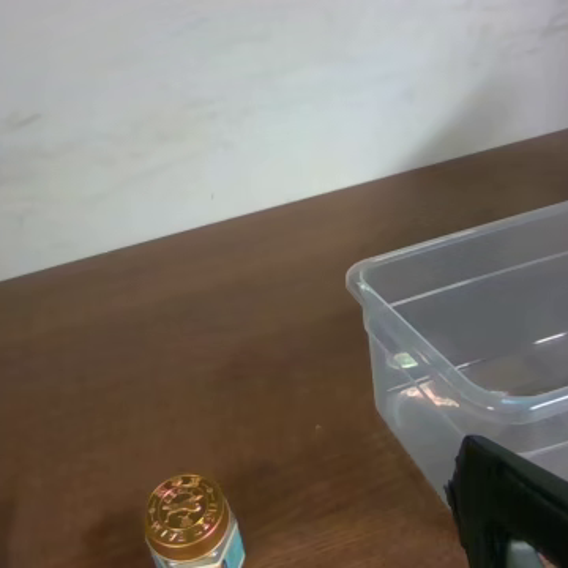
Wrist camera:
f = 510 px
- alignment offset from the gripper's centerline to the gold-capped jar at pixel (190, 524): left 0.8cm; down 11.7cm
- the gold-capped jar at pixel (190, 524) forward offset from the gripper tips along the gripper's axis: 8.1cm
